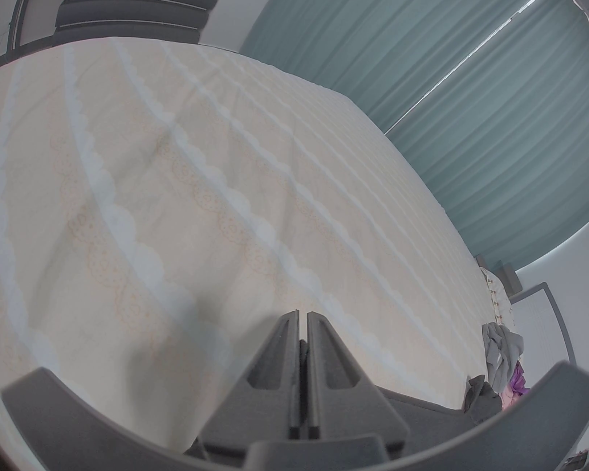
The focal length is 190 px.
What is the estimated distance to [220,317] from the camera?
102 mm

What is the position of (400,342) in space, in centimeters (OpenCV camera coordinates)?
(11.4, 12.0, 17.5)

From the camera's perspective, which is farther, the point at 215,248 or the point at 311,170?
the point at 311,170

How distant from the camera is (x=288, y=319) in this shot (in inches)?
3.48

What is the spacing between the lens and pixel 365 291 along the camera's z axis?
0.598 feet

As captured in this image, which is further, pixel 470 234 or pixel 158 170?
pixel 470 234

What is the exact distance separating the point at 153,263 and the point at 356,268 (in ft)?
0.575

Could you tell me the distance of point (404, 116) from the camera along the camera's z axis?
104.8cm

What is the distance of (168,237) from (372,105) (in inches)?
60.49

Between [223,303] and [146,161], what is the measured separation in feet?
0.380

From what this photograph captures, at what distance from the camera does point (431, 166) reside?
1.110 m

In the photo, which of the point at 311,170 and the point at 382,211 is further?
the point at 382,211

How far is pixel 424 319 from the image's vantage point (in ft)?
0.735

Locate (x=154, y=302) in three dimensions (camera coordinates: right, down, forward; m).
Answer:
(-0.074, 0.037, 0.085)

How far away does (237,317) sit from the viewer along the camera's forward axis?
0.352 feet

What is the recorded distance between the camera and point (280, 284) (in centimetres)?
13.5

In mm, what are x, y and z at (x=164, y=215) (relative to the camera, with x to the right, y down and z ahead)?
(-84, -12, 107)

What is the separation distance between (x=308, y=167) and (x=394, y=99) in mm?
1359

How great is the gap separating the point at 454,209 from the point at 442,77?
973 millimetres

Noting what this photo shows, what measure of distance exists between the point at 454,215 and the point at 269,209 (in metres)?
1.632

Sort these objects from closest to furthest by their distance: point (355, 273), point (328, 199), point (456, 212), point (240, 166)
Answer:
point (240, 166) → point (355, 273) → point (328, 199) → point (456, 212)

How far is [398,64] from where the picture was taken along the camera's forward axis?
88.2 centimetres

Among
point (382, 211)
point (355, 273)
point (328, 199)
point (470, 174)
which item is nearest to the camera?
point (355, 273)
